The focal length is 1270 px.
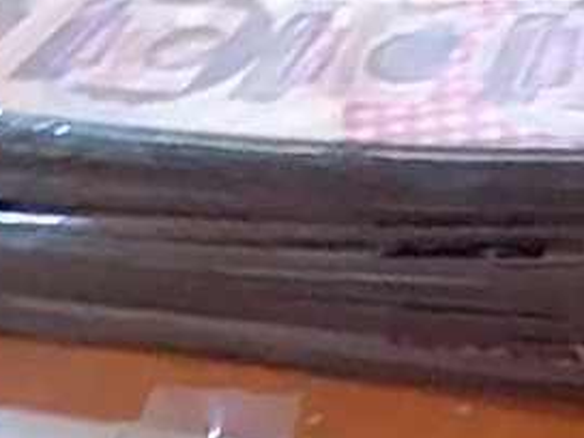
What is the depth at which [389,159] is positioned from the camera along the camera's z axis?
0.475m

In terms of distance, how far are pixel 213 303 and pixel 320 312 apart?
50 mm

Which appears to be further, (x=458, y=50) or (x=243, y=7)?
(x=243, y=7)

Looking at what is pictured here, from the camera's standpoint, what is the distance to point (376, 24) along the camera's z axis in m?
0.556

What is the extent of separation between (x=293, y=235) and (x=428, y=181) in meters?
0.072

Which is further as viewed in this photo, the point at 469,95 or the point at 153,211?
the point at 153,211

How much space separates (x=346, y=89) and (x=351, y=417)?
0.136 metres

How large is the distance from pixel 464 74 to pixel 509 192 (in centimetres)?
6.1

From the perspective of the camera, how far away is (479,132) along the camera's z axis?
0.470 meters

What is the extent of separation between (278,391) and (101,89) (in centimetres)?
15.1

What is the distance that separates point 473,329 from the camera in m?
0.523

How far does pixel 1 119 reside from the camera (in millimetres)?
557

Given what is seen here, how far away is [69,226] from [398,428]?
167 millimetres

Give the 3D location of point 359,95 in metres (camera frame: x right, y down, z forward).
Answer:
(0.027, -0.050, 0.508)

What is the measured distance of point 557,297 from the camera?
498 mm

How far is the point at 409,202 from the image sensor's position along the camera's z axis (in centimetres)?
48.6

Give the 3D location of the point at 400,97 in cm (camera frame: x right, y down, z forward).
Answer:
(4.3, -4.8, 49.9)

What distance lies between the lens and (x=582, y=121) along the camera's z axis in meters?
0.458

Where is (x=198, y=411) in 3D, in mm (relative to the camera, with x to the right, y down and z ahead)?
(-37, 77, 521)

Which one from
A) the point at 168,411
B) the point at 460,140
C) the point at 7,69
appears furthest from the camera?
the point at 7,69

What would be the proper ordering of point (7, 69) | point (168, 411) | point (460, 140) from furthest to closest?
point (7, 69) > point (168, 411) > point (460, 140)

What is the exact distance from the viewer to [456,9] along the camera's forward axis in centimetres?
54.3

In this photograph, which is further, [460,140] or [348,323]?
[348,323]
